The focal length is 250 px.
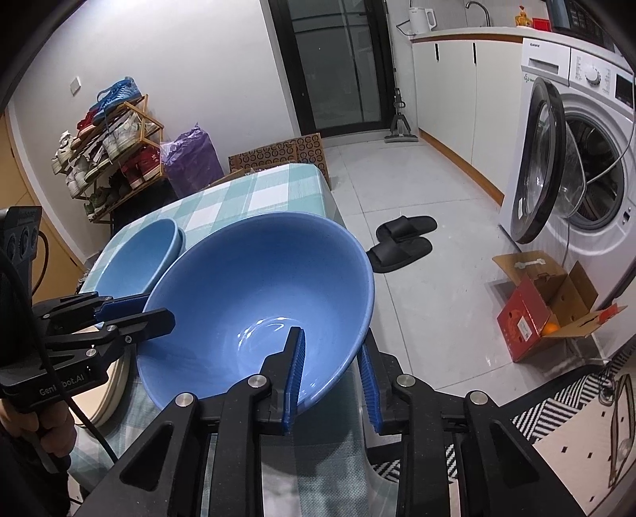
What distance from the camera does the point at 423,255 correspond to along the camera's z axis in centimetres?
86.3

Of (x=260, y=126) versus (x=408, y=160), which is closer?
(x=260, y=126)

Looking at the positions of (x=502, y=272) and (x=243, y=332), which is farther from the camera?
(x=502, y=272)

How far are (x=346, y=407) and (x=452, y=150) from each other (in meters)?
1.60

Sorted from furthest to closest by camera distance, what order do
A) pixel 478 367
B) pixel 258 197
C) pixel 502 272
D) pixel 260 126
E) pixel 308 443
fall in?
pixel 260 126
pixel 502 272
pixel 478 367
pixel 258 197
pixel 308 443

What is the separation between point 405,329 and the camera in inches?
27.23

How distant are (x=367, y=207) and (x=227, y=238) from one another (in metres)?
1.00

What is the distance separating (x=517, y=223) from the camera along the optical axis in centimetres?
52.9

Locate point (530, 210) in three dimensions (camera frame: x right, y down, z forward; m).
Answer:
(0.584, -0.188, 0.511)

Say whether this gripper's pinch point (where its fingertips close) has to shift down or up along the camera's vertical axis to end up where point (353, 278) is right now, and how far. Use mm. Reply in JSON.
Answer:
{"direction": "up", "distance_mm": 34}

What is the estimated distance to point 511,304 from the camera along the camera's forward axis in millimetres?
545

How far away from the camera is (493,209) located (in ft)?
3.19

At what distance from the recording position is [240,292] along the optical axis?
0.699 ft

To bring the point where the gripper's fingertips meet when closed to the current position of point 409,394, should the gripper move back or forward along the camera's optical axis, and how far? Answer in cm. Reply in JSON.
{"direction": "back", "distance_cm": 5.8}

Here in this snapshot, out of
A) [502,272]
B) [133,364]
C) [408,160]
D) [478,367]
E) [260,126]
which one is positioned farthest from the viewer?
[408,160]

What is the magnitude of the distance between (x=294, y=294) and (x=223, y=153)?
4.004ft

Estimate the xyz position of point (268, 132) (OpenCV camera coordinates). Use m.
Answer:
(-0.310, -0.724, 1.055)

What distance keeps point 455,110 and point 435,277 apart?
41.65 inches

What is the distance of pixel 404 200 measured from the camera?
3.666 feet

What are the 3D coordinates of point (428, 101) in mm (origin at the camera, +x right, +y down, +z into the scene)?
(694, -1219, 1287)

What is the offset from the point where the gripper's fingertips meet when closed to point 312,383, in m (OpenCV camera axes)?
(-0.013, 0.034, 0.019)

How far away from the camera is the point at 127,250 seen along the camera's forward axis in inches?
10.51

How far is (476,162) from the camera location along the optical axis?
1.05 meters

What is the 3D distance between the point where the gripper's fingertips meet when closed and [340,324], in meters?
0.04

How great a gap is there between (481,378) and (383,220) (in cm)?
74.5

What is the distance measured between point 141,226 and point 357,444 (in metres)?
0.71

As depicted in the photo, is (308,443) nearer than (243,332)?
Yes
